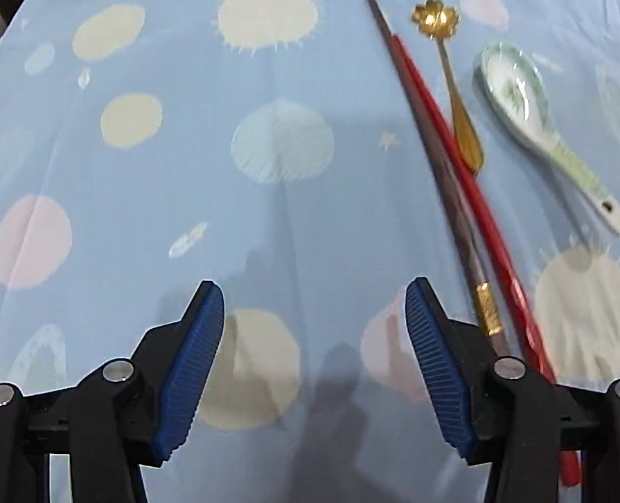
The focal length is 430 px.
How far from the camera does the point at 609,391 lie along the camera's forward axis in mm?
70

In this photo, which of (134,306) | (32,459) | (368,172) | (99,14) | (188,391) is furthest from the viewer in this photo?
(99,14)

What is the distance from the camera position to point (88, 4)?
239 mm

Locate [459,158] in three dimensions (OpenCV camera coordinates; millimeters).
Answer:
(68, -41, 181)

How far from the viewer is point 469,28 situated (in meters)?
0.218

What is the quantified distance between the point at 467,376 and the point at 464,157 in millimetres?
125

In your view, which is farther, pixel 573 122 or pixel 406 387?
pixel 573 122

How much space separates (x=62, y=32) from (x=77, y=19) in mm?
15

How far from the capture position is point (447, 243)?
171 mm

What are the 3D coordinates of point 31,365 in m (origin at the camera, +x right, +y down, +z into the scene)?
(-0.116, 0.054, 0.149)

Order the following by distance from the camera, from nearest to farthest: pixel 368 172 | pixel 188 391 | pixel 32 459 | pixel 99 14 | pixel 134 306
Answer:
1. pixel 32 459
2. pixel 188 391
3. pixel 134 306
4. pixel 368 172
5. pixel 99 14

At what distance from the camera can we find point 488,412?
7.5cm

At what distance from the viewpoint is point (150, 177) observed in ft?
0.612

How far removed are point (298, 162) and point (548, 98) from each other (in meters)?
0.137

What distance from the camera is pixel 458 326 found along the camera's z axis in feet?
0.324

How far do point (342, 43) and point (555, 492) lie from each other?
22.7 centimetres

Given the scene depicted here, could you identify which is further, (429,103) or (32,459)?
(429,103)

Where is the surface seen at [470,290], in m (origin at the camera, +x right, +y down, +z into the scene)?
(0.064, 0.017, 0.163)

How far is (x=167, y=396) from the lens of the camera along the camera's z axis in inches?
3.12

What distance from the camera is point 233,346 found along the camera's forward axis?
157 millimetres

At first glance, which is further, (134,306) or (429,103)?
(429,103)

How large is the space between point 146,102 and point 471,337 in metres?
0.192

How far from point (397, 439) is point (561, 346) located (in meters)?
0.076
